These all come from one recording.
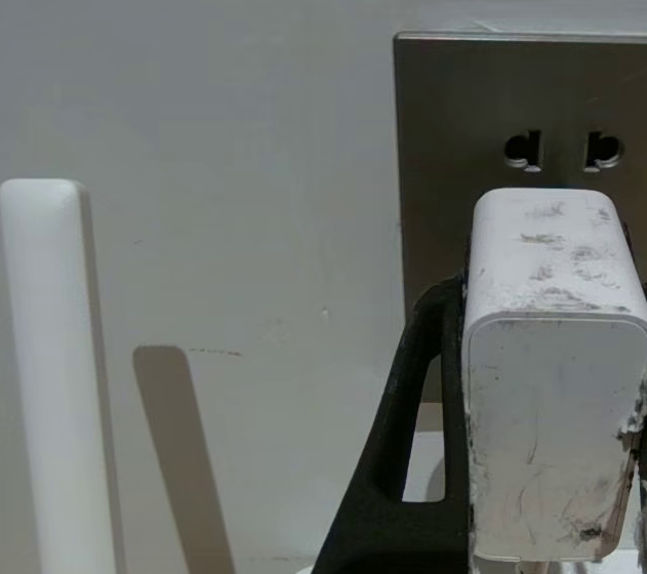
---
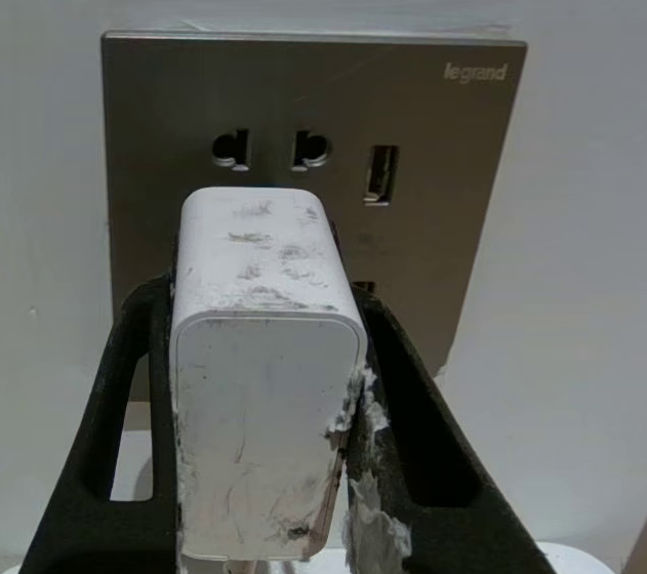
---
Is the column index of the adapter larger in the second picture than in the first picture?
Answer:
no
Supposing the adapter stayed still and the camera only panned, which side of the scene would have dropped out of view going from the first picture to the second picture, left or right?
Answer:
left
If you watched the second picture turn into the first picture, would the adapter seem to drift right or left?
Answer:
right
